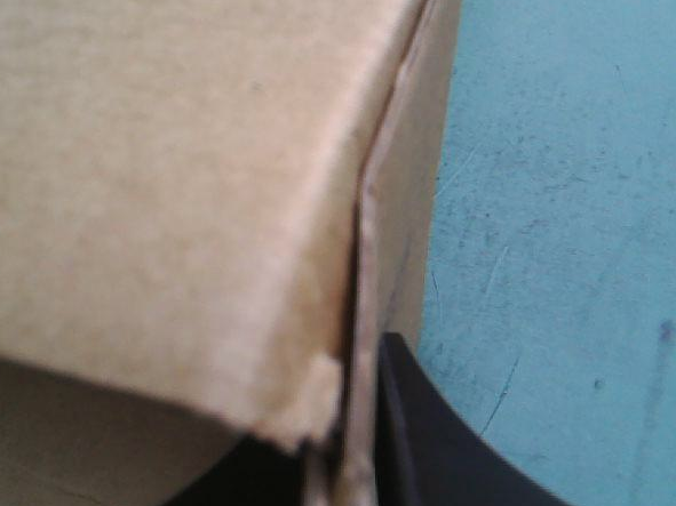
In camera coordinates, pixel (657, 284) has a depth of 0.246 m.
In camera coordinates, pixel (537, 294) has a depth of 0.250 m.
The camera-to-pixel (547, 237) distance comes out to 0.260 m.
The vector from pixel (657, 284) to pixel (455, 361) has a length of 0.095 m.
